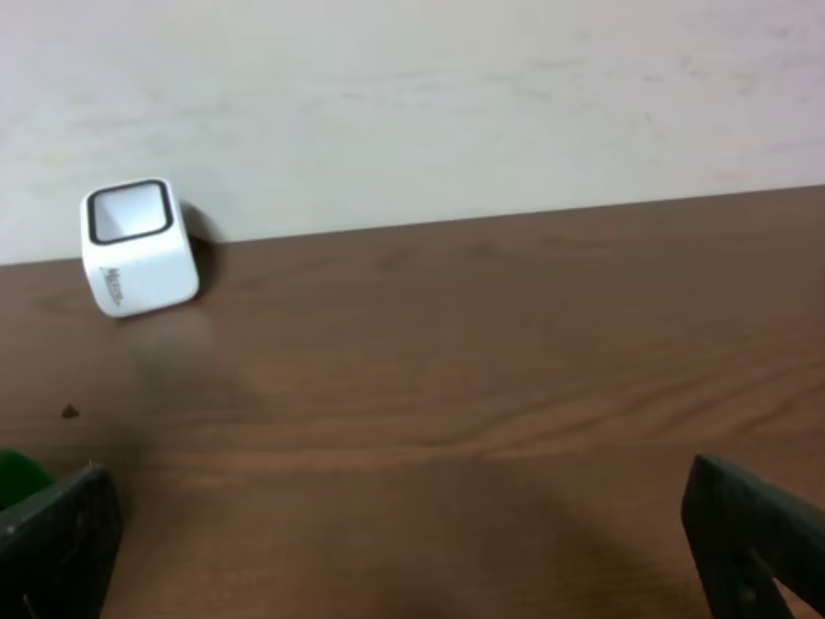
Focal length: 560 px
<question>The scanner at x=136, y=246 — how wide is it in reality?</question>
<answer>8.5 centimetres</answer>
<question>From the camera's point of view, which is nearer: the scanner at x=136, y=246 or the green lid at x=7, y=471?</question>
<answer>the green lid</answer>
